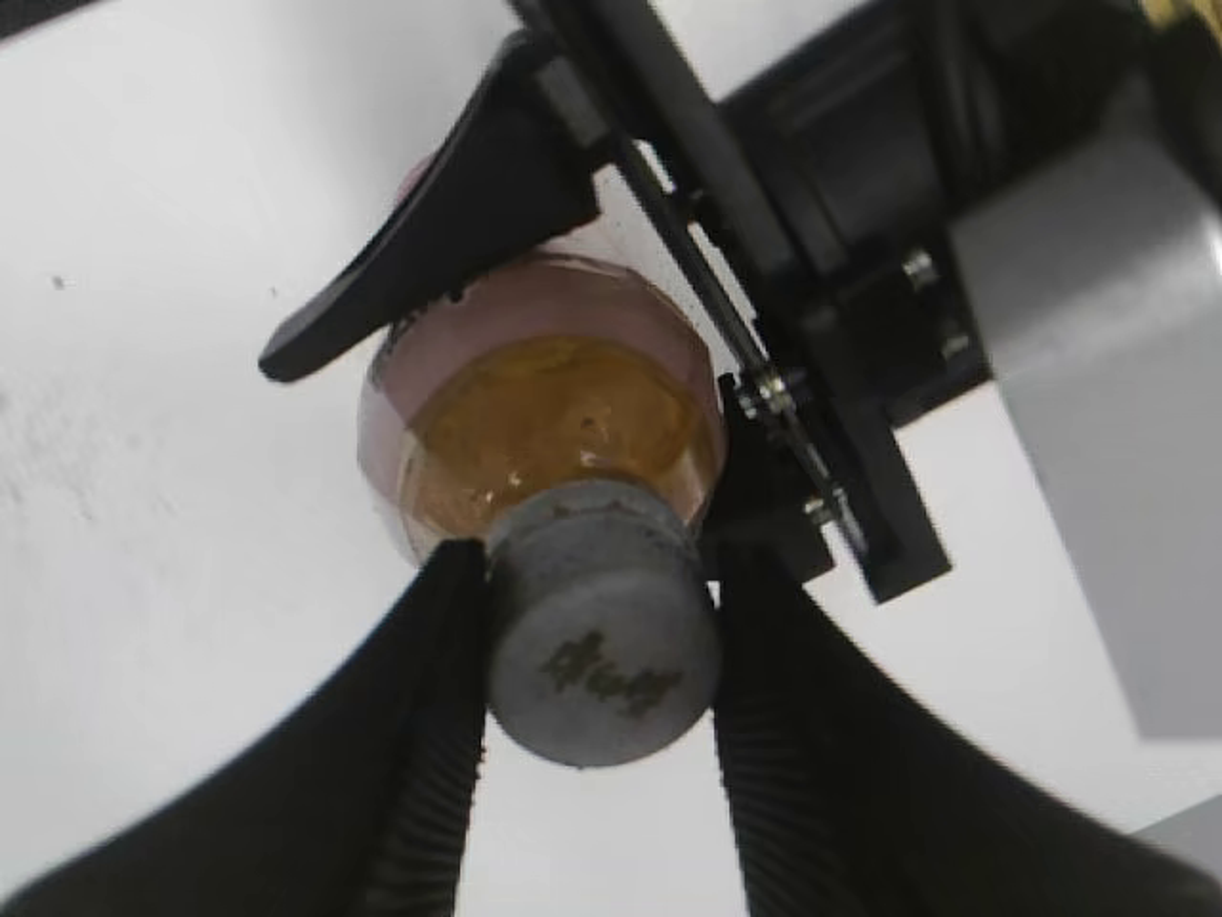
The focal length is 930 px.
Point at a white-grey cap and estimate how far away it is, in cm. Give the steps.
Pixel: (604, 669)
Endpoints: (604, 480), (604, 765)
Apparent span = 765 − 480 = 285 px
True span ≈ 3.3 cm
Depth = focal length × true span ÷ apparent span = 930 × 3.3 ÷ 285 = 10.8 cm
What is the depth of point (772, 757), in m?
0.085
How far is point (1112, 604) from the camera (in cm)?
10.0
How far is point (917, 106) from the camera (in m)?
0.131
